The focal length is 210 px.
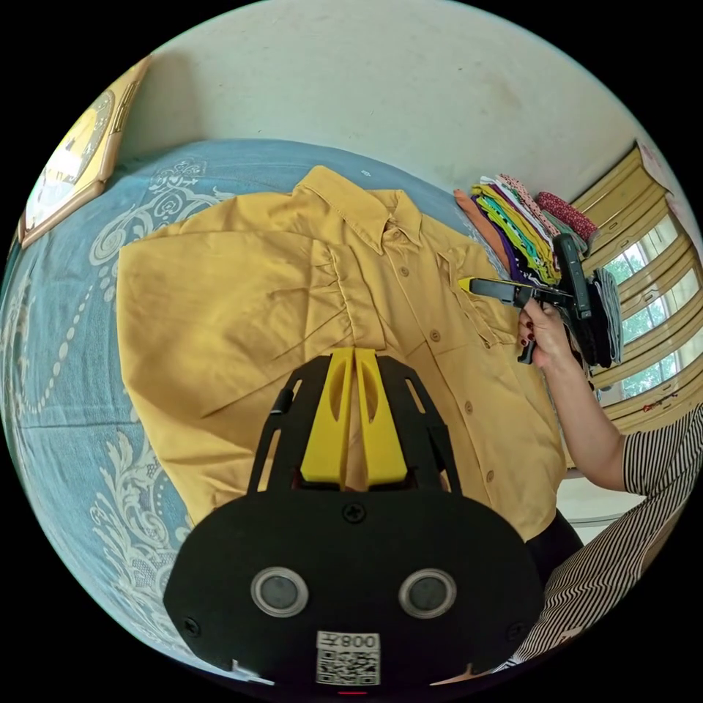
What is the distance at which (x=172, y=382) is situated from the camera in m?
0.16

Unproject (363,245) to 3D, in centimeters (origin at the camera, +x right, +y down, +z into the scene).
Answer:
(1.8, -19.9, 33.2)

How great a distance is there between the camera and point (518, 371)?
1.374ft

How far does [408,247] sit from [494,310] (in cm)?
29.4

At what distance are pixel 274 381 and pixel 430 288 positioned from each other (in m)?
0.33

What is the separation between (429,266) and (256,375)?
1.299 ft

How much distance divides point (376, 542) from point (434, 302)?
1.280ft

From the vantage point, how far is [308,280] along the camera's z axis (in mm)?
261

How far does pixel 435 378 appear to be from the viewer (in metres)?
0.31

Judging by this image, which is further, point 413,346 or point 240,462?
point 413,346

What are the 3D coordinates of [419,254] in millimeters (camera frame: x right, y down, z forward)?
(143, -225, 400)

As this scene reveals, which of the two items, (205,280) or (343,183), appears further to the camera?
(343,183)

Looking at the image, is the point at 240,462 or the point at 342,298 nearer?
the point at 240,462

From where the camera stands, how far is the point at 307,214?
29.4 centimetres

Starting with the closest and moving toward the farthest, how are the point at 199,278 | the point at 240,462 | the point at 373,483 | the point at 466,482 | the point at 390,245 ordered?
the point at 373,483 < the point at 240,462 < the point at 199,278 < the point at 466,482 < the point at 390,245

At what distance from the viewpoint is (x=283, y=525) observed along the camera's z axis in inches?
1.69

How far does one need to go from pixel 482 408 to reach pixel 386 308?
25.4 centimetres

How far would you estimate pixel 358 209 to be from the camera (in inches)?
12.29

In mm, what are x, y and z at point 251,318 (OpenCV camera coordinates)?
(-117, -45, 215)

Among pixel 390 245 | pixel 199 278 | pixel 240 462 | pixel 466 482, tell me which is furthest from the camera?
pixel 390 245

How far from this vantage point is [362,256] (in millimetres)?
323

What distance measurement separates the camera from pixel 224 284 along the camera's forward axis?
0.21m

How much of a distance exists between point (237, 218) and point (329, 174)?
18.8 centimetres
